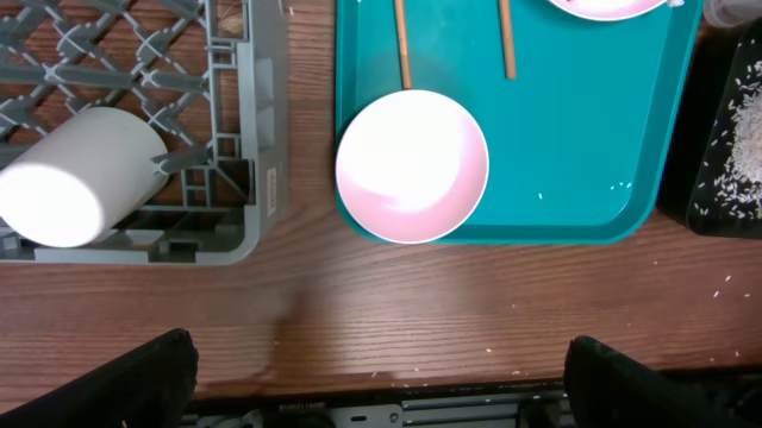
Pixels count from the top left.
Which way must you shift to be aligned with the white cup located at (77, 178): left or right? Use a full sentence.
To bring the tool in line with the white cup located at (77, 178), nudge it left.

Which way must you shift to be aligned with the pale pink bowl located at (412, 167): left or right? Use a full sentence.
To bring the tool in line with the pale pink bowl located at (412, 167), nudge it right.

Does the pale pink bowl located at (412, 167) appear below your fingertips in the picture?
No.

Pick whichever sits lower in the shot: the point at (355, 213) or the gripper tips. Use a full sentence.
In the shot, the gripper tips appear lower than the point at (355, 213).

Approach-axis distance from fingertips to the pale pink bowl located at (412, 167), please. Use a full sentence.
Looking down the gripper's axis, the fingertips are behind the pale pink bowl located at (412, 167) by 24.7cm.

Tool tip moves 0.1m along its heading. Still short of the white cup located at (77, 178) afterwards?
yes

